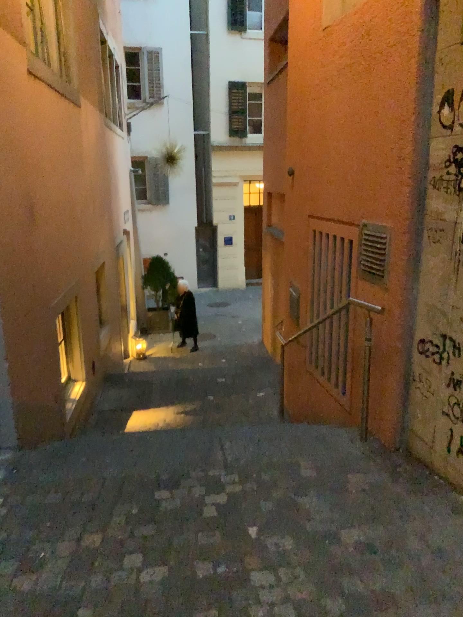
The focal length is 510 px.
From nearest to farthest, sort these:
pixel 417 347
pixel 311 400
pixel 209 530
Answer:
pixel 209 530
pixel 417 347
pixel 311 400

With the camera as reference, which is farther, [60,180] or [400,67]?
[60,180]

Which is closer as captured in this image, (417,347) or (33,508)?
(33,508)

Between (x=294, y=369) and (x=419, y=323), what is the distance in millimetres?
1821

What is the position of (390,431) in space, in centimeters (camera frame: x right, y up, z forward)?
(96, -78, 309)

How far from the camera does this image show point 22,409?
126 inches

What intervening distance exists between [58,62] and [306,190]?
2537mm

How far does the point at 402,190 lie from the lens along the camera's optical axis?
2.78 metres

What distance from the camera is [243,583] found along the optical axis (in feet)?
6.39

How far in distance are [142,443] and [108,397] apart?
1.51m

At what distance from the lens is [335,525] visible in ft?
7.56

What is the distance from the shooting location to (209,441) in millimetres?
3230

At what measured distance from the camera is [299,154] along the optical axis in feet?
14.8

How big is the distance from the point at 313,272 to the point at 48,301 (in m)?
2.09

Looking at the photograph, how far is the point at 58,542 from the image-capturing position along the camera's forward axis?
2.25 meters

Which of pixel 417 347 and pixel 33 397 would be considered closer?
pixel 417 347

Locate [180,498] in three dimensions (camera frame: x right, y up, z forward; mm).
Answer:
(-249, -989, 2576)

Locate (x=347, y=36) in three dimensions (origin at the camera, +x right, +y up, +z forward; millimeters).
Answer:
(748, 1701, 3291)

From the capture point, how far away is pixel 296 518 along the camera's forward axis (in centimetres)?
237

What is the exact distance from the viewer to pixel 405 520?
7.63ft

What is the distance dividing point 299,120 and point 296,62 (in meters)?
0.46

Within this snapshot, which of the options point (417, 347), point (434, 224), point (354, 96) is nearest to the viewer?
point (434, 224)

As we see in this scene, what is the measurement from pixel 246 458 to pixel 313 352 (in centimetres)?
151
